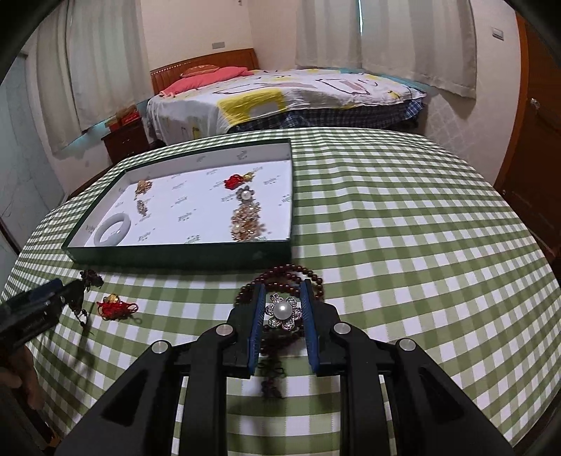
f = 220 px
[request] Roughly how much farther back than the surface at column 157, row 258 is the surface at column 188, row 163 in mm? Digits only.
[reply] 148
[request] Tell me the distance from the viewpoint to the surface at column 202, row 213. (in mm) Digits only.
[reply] 246
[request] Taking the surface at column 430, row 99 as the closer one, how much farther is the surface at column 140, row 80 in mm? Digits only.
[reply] 405
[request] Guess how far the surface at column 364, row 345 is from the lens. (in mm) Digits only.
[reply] 66
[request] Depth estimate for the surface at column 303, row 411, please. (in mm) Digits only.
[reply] 101
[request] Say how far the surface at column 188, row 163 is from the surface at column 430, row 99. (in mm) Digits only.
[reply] 1637
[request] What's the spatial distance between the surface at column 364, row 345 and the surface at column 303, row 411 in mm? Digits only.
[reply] 80
